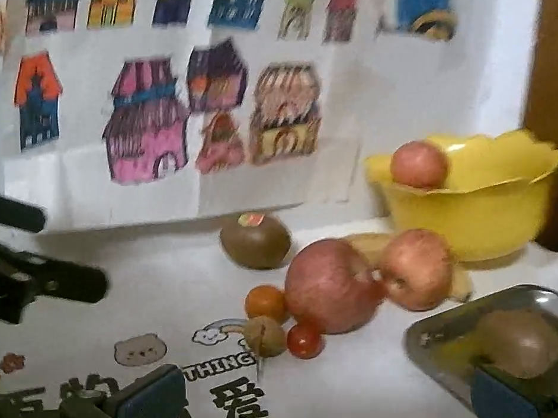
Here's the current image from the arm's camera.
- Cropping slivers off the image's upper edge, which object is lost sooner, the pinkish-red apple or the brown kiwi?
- the pinkish-red apple
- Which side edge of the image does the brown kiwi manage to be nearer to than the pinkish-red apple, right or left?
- left
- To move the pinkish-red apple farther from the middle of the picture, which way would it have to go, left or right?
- right
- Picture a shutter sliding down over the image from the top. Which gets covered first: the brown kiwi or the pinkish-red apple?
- the pinkish-red apple
